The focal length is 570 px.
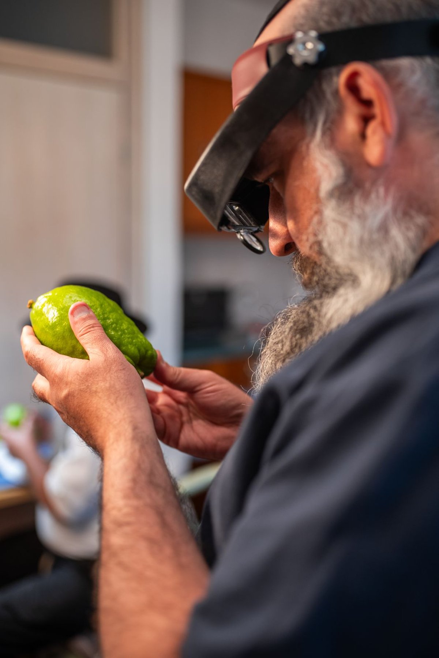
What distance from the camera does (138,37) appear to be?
3262 millimetres

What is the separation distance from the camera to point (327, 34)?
0.63m

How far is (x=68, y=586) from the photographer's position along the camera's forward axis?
1.90 m

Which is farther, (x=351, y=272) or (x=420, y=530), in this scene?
(x=351, y=272)

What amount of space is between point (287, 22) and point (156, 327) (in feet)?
9.57

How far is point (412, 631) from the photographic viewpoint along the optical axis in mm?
458

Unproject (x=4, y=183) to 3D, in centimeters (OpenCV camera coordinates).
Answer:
(-117, -79, 308)

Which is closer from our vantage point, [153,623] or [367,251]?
[153,623]

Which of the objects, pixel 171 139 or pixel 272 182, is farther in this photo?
pixel 171 139

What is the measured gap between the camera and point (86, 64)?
3.21m

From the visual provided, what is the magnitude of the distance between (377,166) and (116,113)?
3.08 metres

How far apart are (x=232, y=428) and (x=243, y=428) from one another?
53cm

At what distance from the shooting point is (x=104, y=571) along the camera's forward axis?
0.59 meters

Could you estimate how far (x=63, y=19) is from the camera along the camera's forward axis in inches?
126

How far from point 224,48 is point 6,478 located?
3.26 metres

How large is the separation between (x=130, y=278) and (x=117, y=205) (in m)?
0.45

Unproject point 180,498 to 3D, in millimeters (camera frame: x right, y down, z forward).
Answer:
(-54, 232, 776)

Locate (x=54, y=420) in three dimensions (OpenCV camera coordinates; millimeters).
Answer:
(-761, 421, 2609)

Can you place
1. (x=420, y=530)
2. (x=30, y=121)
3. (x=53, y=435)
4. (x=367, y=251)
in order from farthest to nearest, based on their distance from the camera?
(x=30, y=121) → (x=53, y=435) → (x=367, y=251) → (x=420, y=530)

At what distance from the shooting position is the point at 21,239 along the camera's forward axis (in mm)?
3168

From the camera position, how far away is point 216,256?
170 inches

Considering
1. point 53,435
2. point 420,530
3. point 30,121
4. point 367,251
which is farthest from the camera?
point 30,121

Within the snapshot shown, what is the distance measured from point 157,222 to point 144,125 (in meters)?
0.56
